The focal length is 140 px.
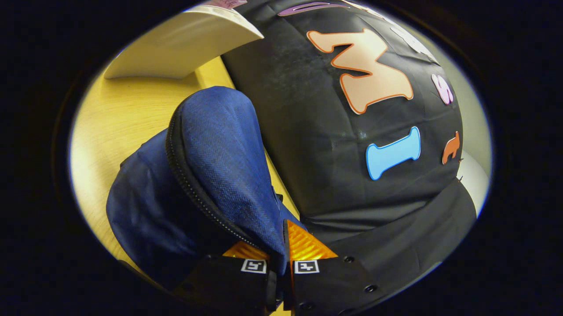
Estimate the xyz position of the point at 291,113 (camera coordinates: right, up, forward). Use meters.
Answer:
(0.032, 0.177, 0.430)

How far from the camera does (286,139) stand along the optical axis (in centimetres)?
47.2

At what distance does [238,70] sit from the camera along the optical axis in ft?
1.283

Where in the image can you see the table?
(114, 123)

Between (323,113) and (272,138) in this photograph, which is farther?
(272,138)

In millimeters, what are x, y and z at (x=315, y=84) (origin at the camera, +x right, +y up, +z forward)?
(106, 278, 372)

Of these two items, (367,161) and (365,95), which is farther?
(367,161)

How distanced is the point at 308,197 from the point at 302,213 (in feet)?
0.371

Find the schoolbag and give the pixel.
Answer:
(220, 162)

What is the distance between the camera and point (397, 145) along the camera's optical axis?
397mm

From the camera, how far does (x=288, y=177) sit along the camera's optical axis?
0.532 m

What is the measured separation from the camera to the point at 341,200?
1.746 ft

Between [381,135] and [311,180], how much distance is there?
32.6 cm

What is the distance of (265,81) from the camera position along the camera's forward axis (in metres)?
0.397

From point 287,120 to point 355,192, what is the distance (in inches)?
16.05

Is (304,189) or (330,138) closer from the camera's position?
(330,138)

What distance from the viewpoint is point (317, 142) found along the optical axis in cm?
45.5

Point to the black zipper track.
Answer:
(193, 193)

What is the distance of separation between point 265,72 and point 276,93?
0.101m

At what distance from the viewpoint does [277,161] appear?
51.5 cm
